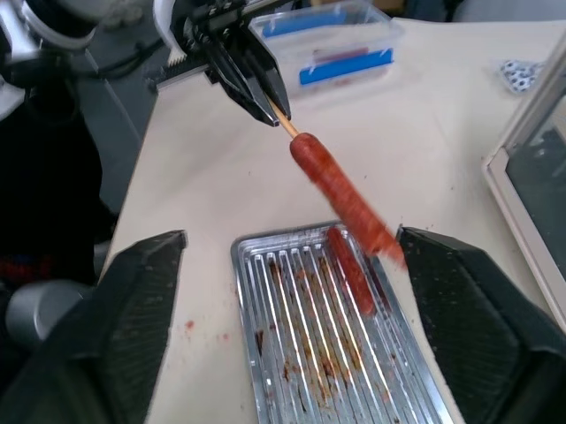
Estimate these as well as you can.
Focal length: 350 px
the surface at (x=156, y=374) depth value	3 inches
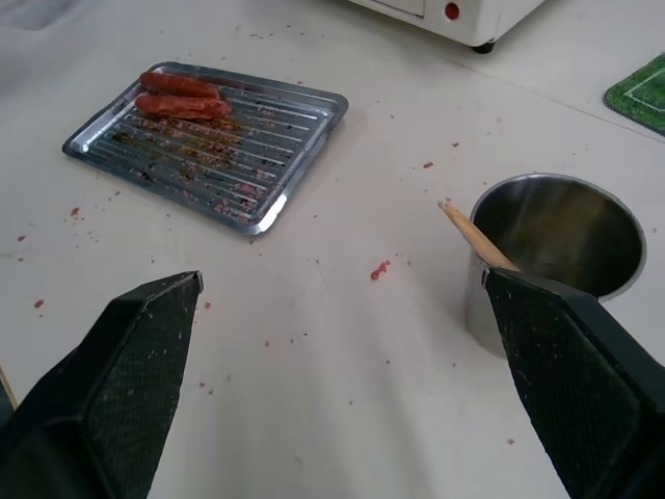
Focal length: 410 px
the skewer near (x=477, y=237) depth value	6 inches
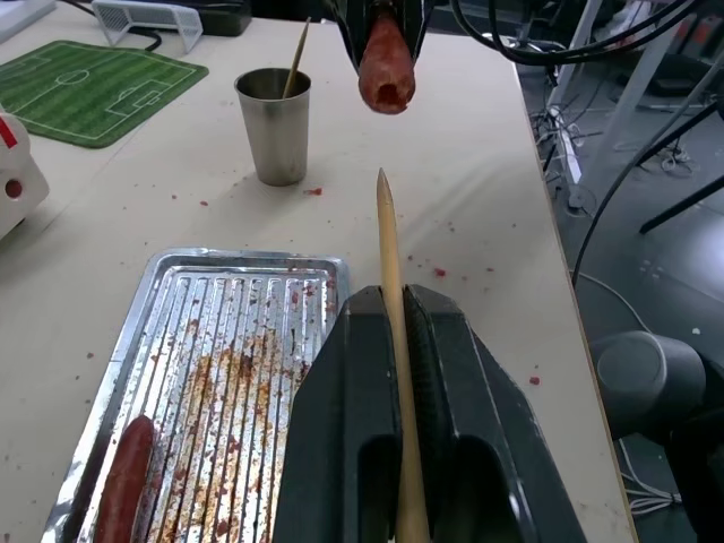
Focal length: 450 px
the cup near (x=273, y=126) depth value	14 inches
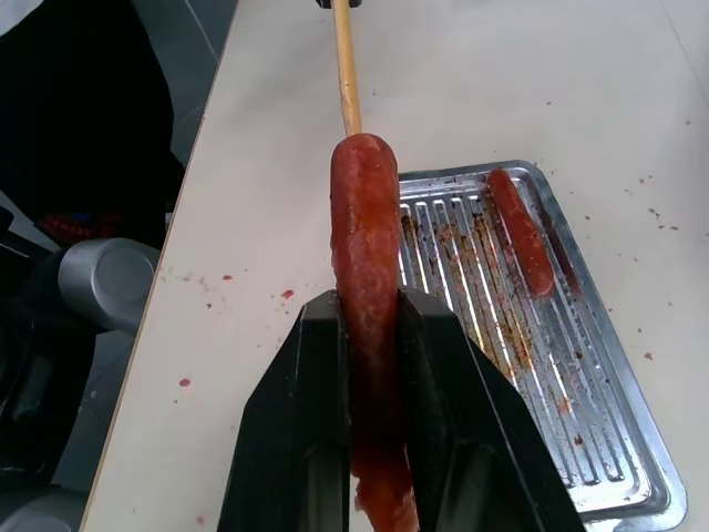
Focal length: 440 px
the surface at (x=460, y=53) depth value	14 inches
